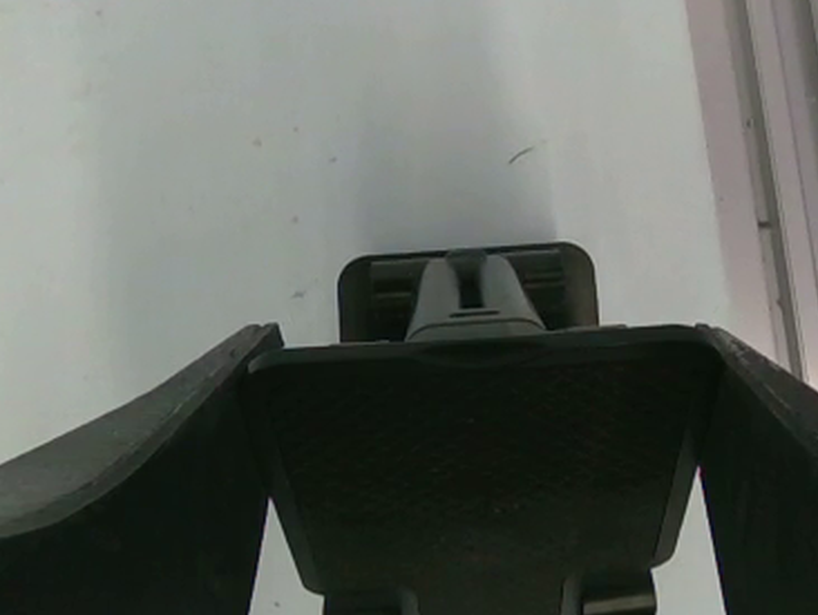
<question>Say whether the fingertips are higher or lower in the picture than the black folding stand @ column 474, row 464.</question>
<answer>In the picture, the fingertips appear higher than the black folding stand @ column 474, row 464.</answer>
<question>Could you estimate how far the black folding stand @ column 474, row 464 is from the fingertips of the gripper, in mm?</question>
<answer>I estimate 23mm.</answer>
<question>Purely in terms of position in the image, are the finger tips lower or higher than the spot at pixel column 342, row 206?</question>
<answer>In the image, the finger tips appear lower than the spot at pixel column 342, row 206.</answer>
